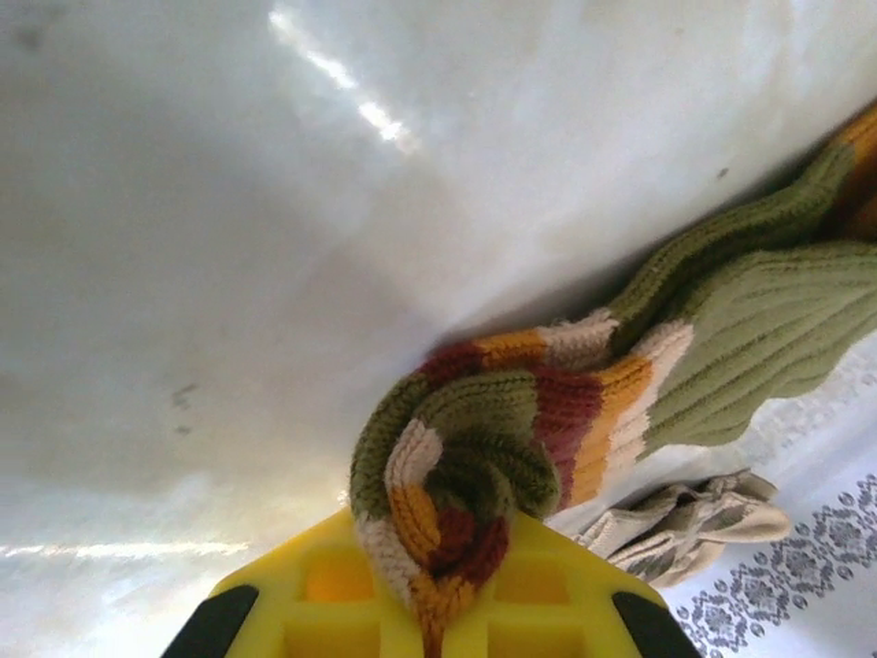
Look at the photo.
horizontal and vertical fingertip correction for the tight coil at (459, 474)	Right by 0.4 cm / up by 2.0 cm
